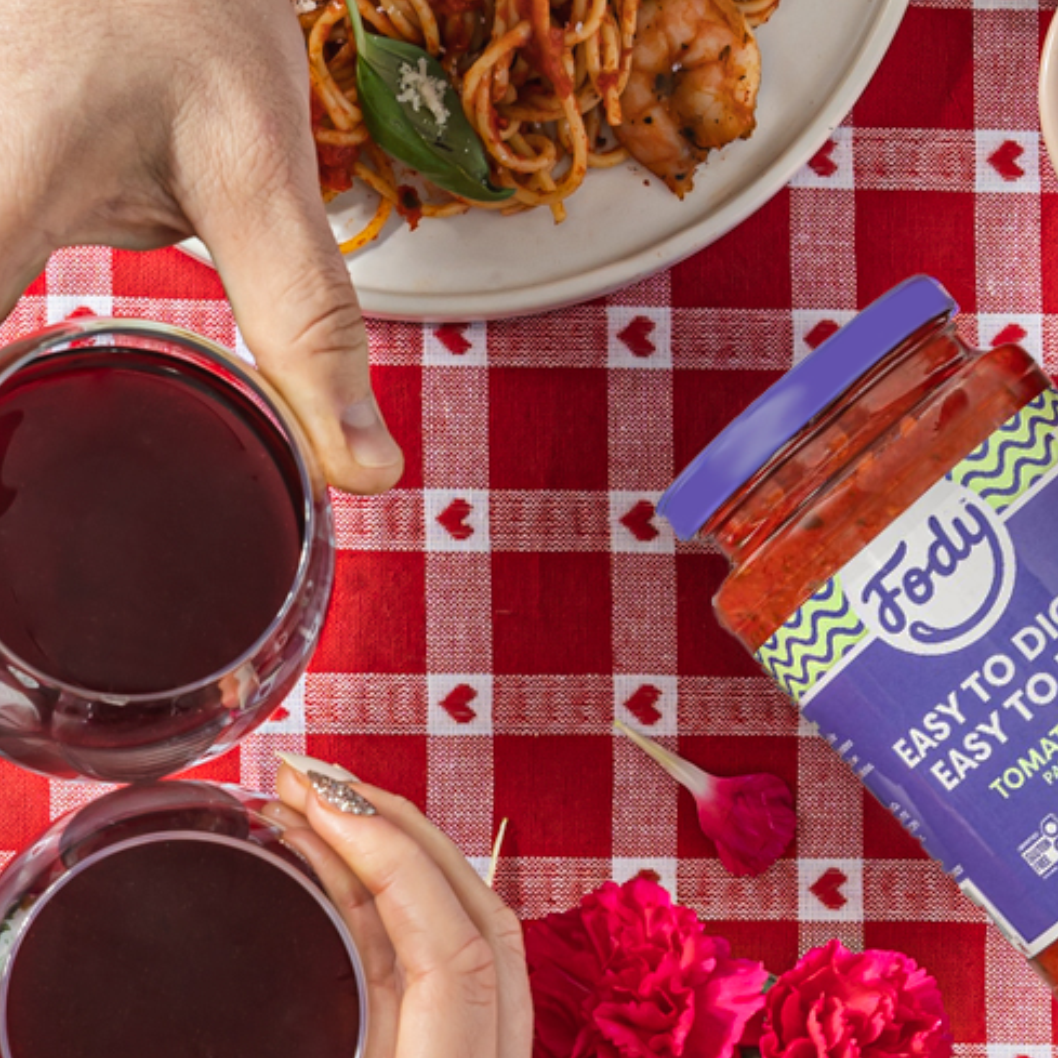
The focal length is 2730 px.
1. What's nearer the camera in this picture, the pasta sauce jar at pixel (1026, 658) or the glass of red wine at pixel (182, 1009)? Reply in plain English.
Closer: the glass of red wine
